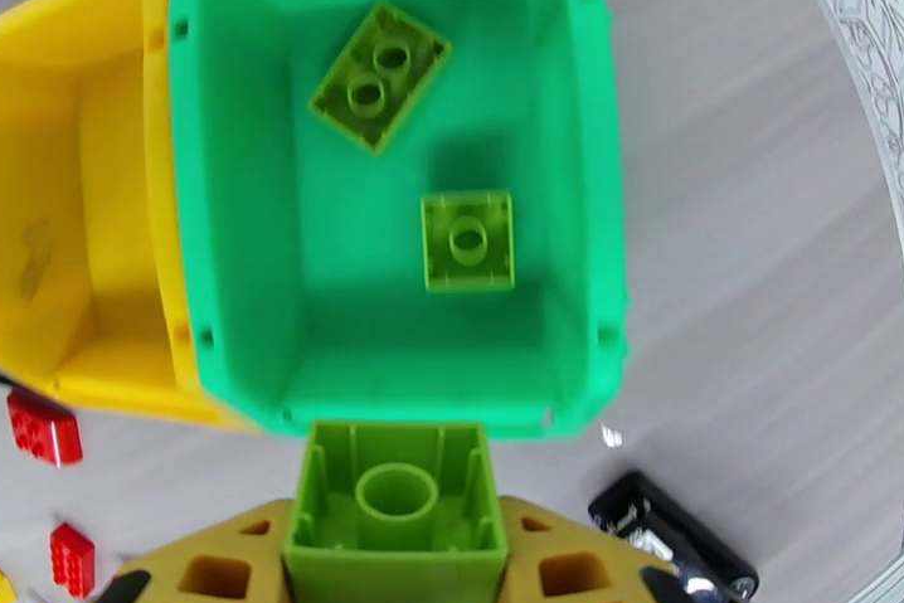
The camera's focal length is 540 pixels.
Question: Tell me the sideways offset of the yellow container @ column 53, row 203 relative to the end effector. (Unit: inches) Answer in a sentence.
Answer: The side-to-side move that centers the gripper on the yellow container @ column 53, row 203 is 6.5in left.

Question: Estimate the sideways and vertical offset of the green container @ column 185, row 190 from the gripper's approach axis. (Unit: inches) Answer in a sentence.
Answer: The in-plane displacement from the gripper axis to the green container @ column 185, row 190 amounts to 2.4in left and 1.6in up.

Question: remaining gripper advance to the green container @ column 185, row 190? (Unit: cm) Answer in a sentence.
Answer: The gripper's remaining advance to be level with the green container @ column 185, row 190 is 7.3cm.

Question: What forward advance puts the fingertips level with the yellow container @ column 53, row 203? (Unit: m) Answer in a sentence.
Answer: Counting only the direction the gripper points, the yellow container @ column 53, row 203 is ahead of the jaw tips by 0.141m.

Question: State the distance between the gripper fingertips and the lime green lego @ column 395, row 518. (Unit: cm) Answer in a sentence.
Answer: The distance separating the lime green lego @ column 395, row 518 from the fingertips is 1.7cm.

